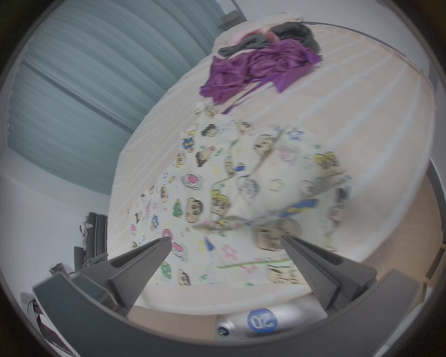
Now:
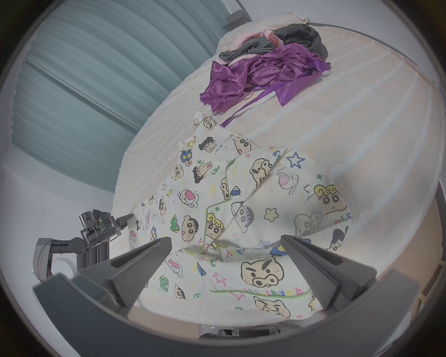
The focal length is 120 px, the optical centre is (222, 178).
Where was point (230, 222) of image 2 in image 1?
[236, 197]
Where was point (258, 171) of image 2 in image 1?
[261, 145]
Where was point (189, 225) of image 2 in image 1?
[193, 207]
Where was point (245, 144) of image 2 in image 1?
[247, 126]
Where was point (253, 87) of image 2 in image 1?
[251, 79]
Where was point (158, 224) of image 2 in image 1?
[159, 212]
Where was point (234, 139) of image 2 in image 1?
[237, 122]
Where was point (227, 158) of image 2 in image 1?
[231, 139]
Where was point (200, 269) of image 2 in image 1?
[207, 243]
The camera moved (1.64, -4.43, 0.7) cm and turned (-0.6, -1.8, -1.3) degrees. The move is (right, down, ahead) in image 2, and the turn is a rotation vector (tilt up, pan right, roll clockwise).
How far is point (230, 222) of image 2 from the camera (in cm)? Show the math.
Match in image 1: (236, 197)
Lens distortion: small
Without the rotation = (236, 197) rotated by (0.6, 1.8, 1.3) degrees = (239, 196)
Parallax in y = 196 − 222 = -26 px
Pixels from centre = 196 − 178 = 18 px
Depth = (focal length × move down − pixels from centre × move ahead) / parallax = (120 × (-4.43) − 18 × 0.7) / (-26) = (-531.6 − 12.6) / (-26) = -544.2 / (-26) = 20.9 cm
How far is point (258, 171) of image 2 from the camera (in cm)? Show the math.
Match in image 1: (261, 145)
Lens distortion: small
Without the rotation = (261, 145) rotated by (0.6, 1.8, 1.3) degrees = (266, 144)
Parallax in y = 144 − 171 = -27 px
Pixels from centre = 144 − 178 = -34 px
Depth = (focal length × move down − pixels from centre × move ahead) / parallax = (120 × (-4.43) − (-34) × 0.7) / (-27) = (-531.6 − (-23.8)) / (-27) = -507.8 / (-27) = 18.8 cm
